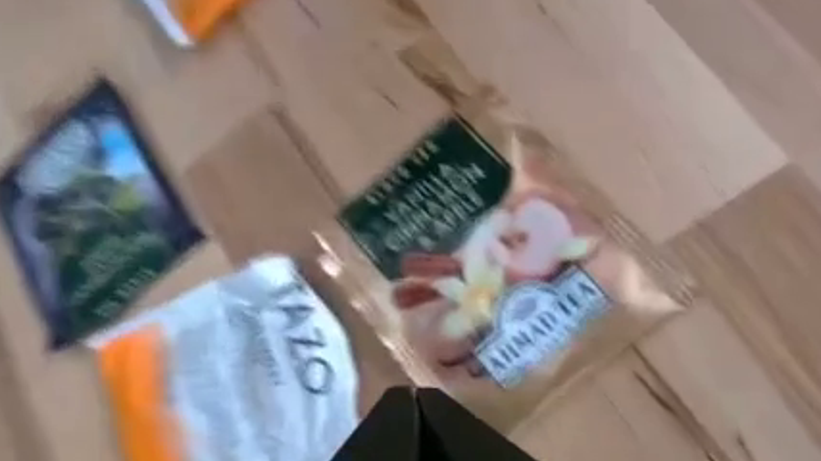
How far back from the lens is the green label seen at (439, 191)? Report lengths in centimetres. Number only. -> 16.6
